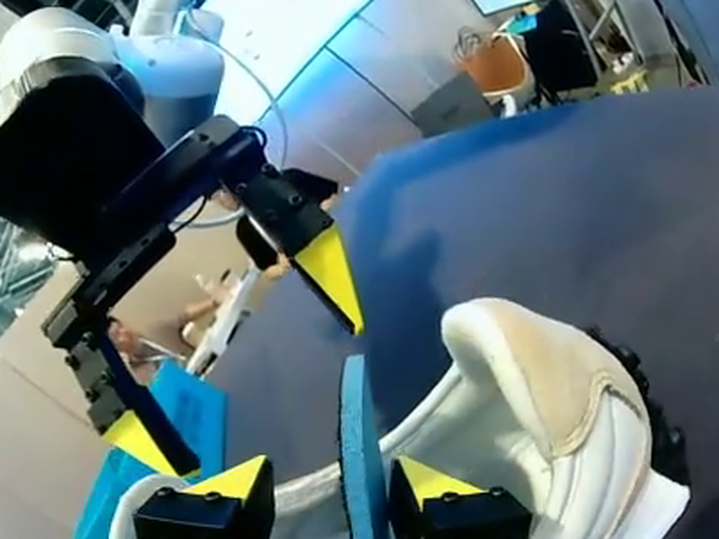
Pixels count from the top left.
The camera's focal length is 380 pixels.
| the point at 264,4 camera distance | 57in. |
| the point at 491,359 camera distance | 4in. |
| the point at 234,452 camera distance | 18in. |
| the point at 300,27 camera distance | 61in. |
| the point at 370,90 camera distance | 79in. |
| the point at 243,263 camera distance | 86in. |
